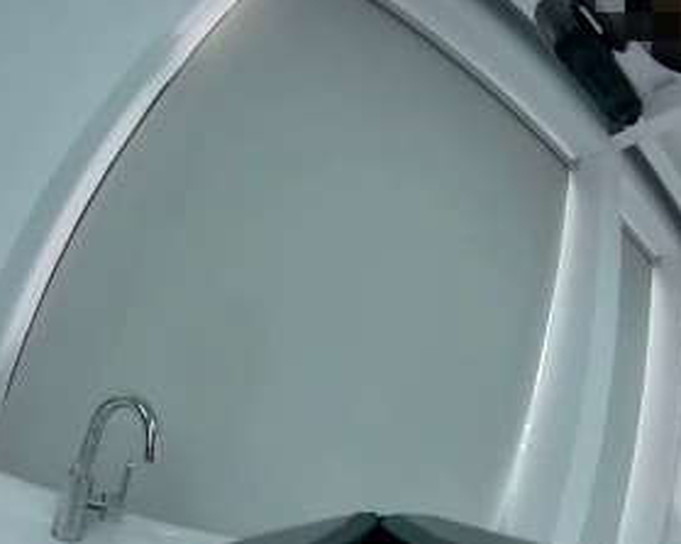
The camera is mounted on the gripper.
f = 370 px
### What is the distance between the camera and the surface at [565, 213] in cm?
159.0cm.

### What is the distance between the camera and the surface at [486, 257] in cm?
127.1cm.

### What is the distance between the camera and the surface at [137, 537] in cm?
47.7cm.

